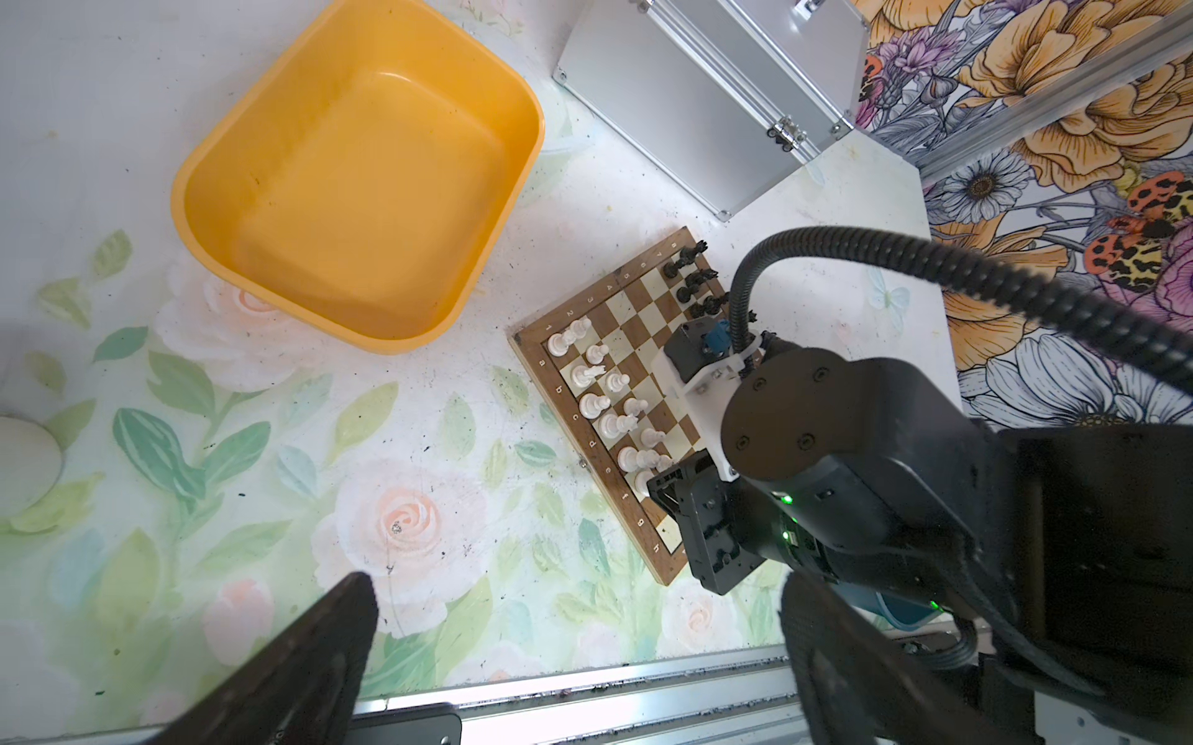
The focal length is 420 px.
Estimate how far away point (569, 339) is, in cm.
33.9
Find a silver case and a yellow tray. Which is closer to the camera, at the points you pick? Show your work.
Silver case: at (718, 81), depth ≈ 38.0 cm
Yellow tray: at (345, 195), depth ≈ 32.2 cm
Compare the depths: 32.2 < 38.0
Closer: yellow tray
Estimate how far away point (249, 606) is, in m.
0.251
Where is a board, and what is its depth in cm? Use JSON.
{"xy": [631, 306], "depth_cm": 40.3}
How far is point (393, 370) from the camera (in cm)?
31.3
